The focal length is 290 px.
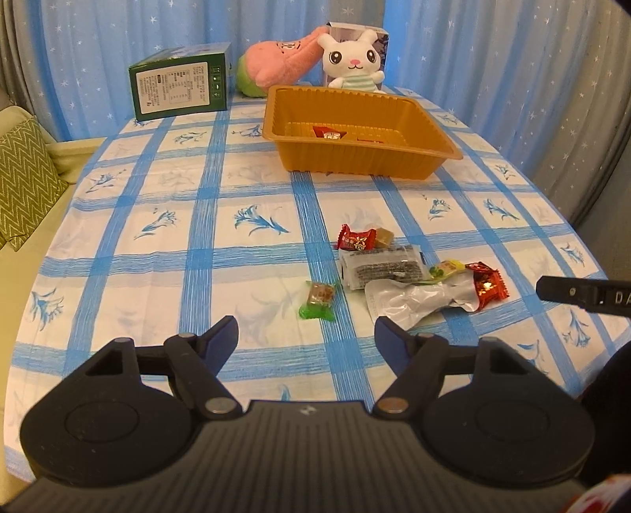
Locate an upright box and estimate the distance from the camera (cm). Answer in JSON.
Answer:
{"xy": [355, 29], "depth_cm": 51.6}

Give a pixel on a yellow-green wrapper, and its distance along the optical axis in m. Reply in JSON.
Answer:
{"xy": [447, 269], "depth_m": 0.275}

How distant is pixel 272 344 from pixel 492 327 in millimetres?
216

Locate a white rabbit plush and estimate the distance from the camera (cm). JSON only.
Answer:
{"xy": [355, 59], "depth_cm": 50.5}

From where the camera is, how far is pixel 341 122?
1.665ft

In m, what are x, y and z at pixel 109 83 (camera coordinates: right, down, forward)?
(-0.773, -0.649, 0.810)

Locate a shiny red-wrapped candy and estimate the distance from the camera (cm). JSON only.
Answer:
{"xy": [488, 285], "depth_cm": 25.8}

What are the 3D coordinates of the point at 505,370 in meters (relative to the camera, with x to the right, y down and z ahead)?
(0.062, 0.038, 0.072)

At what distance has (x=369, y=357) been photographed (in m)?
0.23

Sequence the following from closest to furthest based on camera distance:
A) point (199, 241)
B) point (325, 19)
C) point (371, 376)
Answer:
point (371, 376), point (199, 241), point (325, 19)

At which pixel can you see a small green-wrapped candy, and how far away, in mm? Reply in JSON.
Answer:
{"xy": [318, 300], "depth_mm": 246}

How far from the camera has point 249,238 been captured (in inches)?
12.12

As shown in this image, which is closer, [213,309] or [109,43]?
[213,309]

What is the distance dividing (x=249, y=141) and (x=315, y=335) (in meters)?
0.34

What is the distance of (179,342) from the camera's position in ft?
0.29

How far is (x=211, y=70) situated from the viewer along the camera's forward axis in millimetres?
483

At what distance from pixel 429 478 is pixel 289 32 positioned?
100.3cm

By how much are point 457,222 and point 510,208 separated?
0.14 meters

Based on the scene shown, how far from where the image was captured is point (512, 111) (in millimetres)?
802

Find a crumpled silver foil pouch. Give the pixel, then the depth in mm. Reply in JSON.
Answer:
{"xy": [417, 297], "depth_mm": 242}

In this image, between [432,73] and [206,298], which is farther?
[432,73]

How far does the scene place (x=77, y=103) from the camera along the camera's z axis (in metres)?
0.84

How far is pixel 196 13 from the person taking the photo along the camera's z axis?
63.8cm
